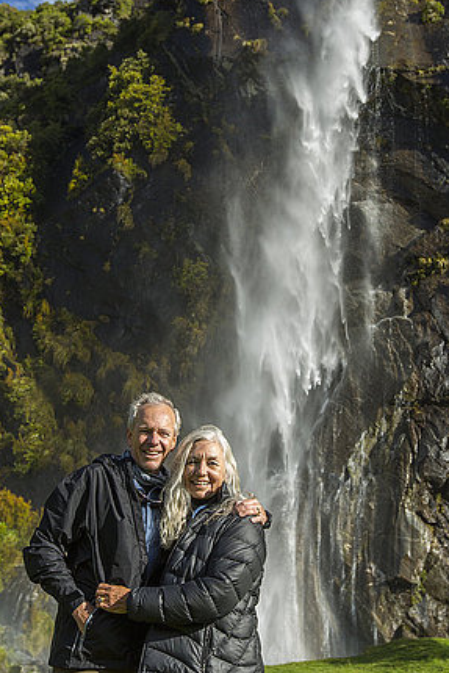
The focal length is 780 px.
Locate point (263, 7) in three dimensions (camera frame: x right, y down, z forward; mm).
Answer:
(1484, -12549, 28978)

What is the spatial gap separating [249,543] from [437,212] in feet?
74.9

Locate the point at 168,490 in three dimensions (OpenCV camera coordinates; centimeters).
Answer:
(-30, 82, 426)

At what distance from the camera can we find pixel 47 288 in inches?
1229

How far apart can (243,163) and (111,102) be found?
706 cm

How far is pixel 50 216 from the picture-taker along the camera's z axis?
3241 cm

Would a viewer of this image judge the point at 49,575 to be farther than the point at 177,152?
No

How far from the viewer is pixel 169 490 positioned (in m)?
4.26

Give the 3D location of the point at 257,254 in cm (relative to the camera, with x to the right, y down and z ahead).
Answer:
(113, -282, 2660)

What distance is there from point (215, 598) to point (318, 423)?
1959cm

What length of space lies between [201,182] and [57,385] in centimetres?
933

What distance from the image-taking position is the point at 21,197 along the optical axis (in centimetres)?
3298

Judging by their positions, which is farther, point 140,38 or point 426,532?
point 140,38

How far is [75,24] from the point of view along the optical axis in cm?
4097

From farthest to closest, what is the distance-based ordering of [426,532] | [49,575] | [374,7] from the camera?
1. [374,7]
2. [426,532]
3. [49,575]

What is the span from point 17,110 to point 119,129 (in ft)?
31.3

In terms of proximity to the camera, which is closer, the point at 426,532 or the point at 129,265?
the point at 426,532

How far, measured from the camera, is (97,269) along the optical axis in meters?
29.8

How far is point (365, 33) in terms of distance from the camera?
91.2 ft

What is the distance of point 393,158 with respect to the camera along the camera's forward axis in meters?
25.7

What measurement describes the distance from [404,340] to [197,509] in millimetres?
20382

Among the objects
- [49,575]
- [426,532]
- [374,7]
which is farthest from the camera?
[374,7]

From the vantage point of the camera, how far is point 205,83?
95.1ft
